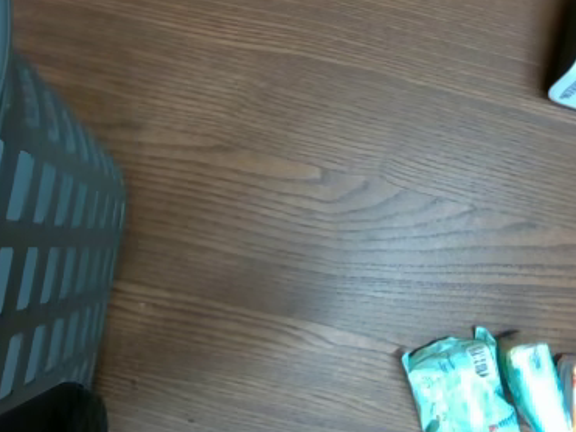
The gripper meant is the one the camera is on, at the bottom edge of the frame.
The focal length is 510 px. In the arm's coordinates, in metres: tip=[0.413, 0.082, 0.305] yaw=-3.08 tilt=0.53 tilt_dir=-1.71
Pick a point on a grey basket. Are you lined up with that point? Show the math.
Grey basket: at (3, 322)
Where the gripper would land: (293, 301)
Offset right in the image ≈ -0.114 m
Offset up in the image ≈ 0.006 m, after correcting for the viewing angle (in raw pixels, the point is below the landing spot)
Image right, in the arm's axes = (cos(yaw), sin(yaw)) = (cos(-3.08), sin(-3.08)) = (-0.998, -0.062)
Image up, in the arm's axes = (-sin(yaw), cos(yaw)) = (0.062, -0.998)
Move = offset right · image right + offset up · image up = -0.114 · (-0.998, -0.062) + 0.006 · (0.062, -0.998) = (0.114, 0.001) m
Goal = tip + move = (0.413, 0.082) + (0.114, 0.001) = (0.527, 0.083) m
Length of the move = √(0.114² + 0.001²) = 0.114 m
Lined up (within 0.02 m)? 0.114 ≥ 0.02, so no
